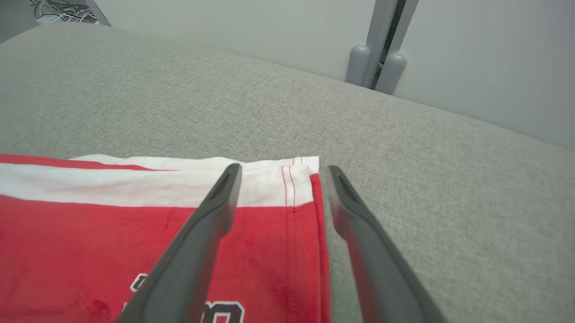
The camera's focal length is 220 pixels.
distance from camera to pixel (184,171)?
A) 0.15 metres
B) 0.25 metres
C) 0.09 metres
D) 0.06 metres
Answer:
A)
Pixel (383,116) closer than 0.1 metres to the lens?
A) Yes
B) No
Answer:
B)
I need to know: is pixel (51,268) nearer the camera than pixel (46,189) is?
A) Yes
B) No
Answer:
A)
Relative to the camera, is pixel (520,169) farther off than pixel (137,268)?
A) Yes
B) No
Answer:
A)
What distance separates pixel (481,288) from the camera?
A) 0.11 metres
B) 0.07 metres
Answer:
A)
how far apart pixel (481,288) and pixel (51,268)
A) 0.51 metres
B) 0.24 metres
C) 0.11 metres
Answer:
B)
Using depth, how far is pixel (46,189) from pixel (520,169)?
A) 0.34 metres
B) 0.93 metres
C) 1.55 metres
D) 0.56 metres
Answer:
A)
